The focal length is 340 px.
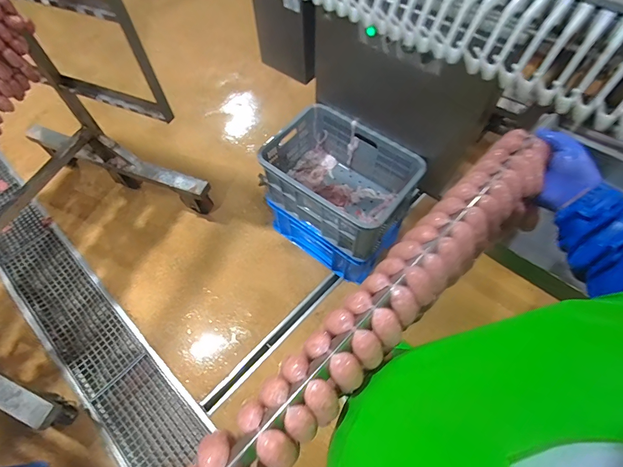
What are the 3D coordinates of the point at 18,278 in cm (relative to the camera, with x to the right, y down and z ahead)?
(-130.5, 20.0, 153.8)

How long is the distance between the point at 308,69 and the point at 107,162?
0.99m

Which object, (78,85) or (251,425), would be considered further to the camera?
(78,85)

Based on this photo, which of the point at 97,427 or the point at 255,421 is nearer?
the point at 255,421

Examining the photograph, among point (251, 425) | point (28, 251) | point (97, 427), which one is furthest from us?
point (28, 251)

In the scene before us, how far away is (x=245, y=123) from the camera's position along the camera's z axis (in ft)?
6.79

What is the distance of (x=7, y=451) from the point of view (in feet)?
4.03

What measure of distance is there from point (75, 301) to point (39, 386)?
13.48 inches

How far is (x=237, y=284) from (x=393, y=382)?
1.21 m

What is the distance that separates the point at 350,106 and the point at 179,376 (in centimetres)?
140.3

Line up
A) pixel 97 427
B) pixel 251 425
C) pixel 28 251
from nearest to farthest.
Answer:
pixel 251 425
pixel 97 427
pixel 28 251

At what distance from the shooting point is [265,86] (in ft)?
6.70

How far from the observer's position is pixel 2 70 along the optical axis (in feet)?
3.30

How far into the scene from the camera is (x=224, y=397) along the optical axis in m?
1.30

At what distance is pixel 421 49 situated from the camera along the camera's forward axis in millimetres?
778

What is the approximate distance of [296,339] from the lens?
138.0 centimetres

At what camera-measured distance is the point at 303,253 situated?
1.57m

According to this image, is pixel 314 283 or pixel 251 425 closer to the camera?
pixel 251 425

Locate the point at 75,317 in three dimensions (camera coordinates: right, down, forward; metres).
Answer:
(-1.007, 0.358, 1.469)

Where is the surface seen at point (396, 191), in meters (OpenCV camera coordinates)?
(0.335, -0.165, 1.366)

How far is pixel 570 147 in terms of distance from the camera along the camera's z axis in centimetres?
48.3

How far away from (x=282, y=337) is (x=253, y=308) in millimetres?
178

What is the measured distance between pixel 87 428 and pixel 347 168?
1.40 meters
